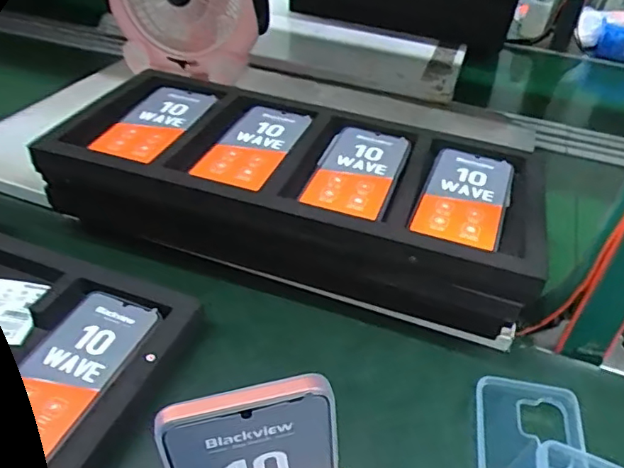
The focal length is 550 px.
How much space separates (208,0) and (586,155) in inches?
25.58

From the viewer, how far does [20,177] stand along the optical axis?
2.103ft

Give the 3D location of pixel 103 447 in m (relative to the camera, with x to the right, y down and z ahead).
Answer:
(-0.151, 0.154, 0.399)

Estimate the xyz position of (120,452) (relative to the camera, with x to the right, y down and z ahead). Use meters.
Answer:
(-0.141, 0.161, 0.405)

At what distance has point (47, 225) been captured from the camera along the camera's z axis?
24.54 inches

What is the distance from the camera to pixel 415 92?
0.988 meters

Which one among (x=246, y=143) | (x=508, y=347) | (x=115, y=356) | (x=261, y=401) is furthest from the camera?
(x=246, y=143)

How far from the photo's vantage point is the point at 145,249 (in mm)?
597

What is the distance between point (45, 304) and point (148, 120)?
0.755ft

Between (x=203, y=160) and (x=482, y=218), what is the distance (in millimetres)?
275

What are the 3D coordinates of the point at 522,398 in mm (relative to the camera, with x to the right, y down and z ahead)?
(180, 141, 471)

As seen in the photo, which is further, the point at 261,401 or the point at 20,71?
the point at 20,71

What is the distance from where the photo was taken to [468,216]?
515 millimetres

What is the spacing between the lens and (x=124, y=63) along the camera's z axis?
3.098 feet

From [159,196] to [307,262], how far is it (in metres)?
0.151

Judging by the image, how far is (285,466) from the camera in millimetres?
271

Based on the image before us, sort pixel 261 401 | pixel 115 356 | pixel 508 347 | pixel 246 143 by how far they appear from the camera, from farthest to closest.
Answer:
1. pixel 246 143
2. pixel 508 347
3. pixel 115 356
4. pixel 261 401

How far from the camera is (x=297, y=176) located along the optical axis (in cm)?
54.0

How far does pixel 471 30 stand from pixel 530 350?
919mm

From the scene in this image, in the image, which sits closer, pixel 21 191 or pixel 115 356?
pixel 115 356

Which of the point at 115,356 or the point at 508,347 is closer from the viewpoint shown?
the point at 115,356

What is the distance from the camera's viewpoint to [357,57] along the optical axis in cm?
104.8

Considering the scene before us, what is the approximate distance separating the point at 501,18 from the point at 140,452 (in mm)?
1146
